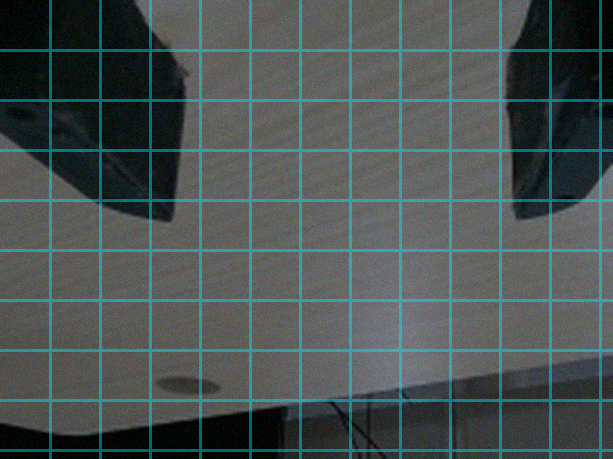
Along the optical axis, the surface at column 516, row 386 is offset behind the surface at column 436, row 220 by 131.3 centimetres.
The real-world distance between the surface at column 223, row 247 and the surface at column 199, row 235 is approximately 1.3 centimetres.
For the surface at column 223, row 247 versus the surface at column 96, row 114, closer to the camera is the surface at column 96, row 114.
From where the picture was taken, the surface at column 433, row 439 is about 163.1 centimetres away.
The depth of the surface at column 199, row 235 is 29.3 centimetres.
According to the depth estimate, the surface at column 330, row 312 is 36.1 centimetres from the camera.
